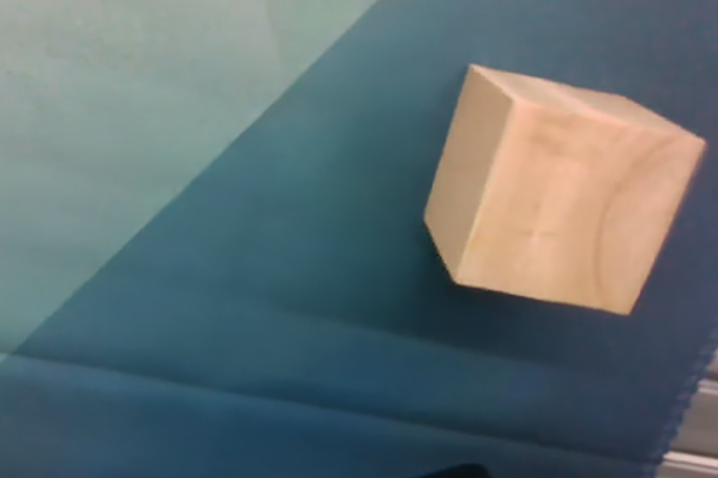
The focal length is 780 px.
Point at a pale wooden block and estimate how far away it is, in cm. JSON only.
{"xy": [559, 189], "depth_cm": 23.4}
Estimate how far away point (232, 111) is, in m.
0.280
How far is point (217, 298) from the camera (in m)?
0.313
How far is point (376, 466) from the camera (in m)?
0.350
